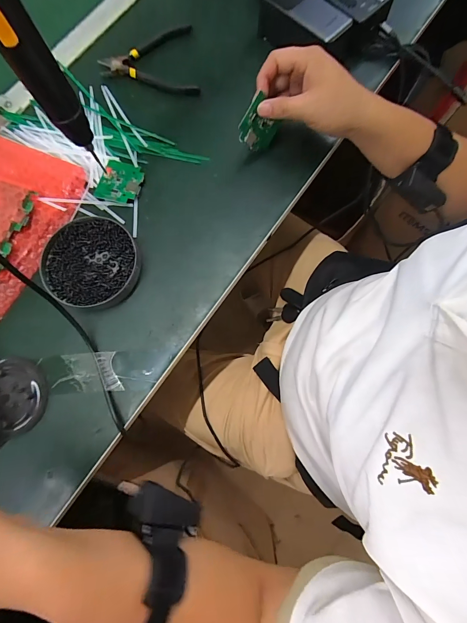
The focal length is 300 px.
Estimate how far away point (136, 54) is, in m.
0.45
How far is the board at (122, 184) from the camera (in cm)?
40.2
